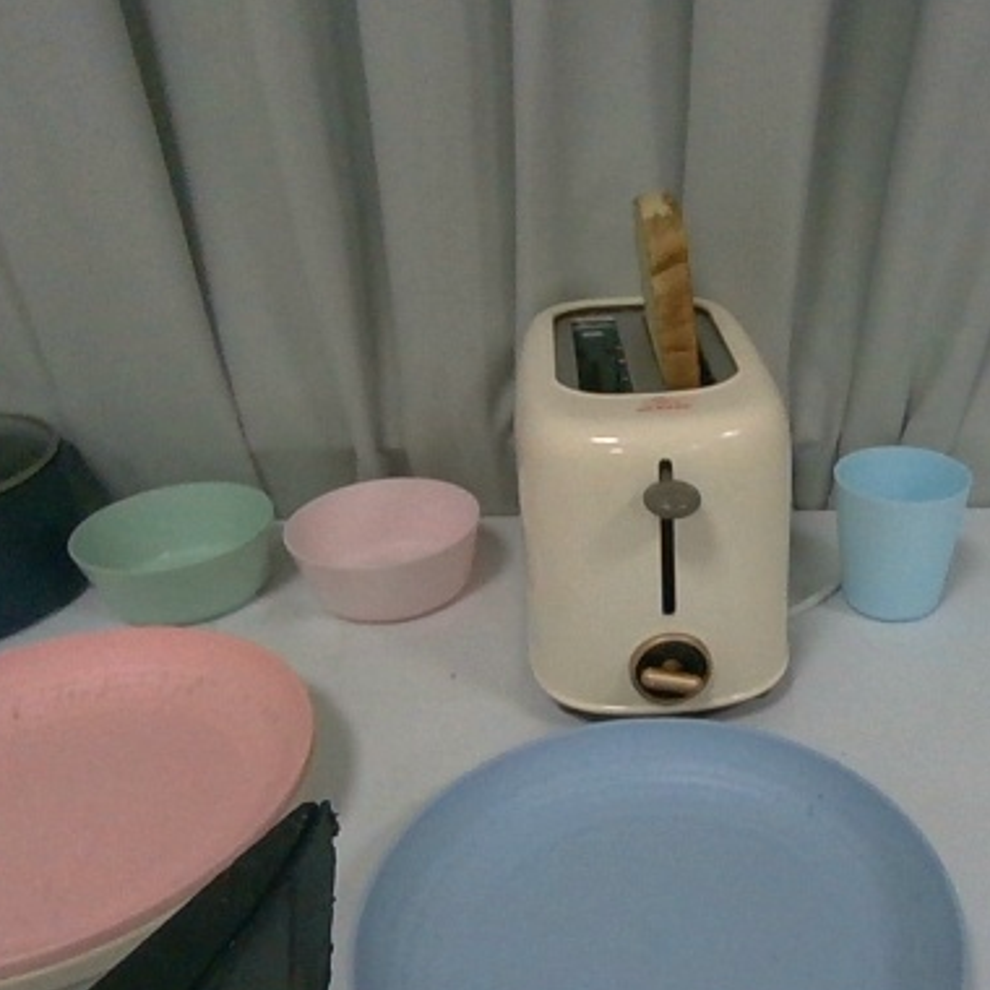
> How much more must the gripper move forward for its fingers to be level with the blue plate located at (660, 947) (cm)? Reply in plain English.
Close to 19.6 centimetres.
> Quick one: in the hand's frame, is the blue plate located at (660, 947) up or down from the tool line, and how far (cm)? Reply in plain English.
The blue plate located at (660, 947) is 25.2 centimetres down.
